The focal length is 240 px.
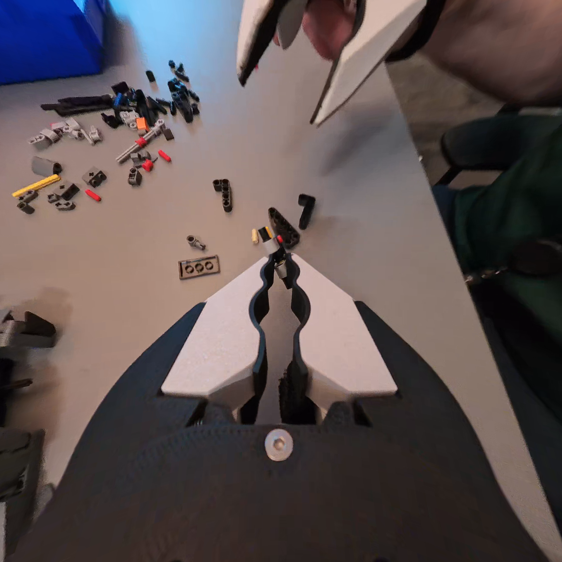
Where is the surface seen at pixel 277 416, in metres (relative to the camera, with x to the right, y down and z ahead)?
(-0.003, 0.091, 0.159)

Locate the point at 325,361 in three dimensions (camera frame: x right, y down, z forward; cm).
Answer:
(1.4, 2.4, 7.1)

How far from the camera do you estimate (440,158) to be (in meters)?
1.216

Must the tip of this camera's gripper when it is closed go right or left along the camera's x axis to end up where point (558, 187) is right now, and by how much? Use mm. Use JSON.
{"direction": "right", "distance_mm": 203}

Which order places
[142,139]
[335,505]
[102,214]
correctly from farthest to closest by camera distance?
[142,139] → [102,214] → [335,505]

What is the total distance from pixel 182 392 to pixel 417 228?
224 millimetres

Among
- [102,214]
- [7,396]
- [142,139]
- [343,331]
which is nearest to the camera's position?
[343,331]

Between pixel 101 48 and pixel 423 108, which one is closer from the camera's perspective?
pixel 101 48

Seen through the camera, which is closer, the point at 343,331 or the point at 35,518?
the point at 343,331

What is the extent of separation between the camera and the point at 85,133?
24.0cm

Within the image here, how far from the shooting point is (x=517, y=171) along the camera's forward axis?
21.7 cm

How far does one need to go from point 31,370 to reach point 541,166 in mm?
417

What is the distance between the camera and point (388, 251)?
0.204 m

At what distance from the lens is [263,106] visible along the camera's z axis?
10.31 inches

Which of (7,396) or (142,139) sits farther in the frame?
(142,139)

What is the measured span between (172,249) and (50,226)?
0.363ft

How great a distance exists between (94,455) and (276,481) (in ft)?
0.131

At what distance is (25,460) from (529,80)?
476mm

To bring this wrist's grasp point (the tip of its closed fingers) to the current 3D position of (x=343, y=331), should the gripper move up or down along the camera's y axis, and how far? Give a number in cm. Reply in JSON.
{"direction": "down", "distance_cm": 3.3}

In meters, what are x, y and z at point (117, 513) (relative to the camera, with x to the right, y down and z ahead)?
(-0.028, 0.040, 0.040)

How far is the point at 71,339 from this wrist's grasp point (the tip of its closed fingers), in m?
0.167

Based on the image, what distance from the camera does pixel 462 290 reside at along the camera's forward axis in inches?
7.58

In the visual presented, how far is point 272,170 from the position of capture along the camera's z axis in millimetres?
232

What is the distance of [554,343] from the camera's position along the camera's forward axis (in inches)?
6.82

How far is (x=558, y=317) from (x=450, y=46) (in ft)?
0.773

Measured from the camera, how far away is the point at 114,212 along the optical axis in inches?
8.33

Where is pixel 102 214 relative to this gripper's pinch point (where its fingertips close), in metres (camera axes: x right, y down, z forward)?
(-0.160, -0.044, 0.059)
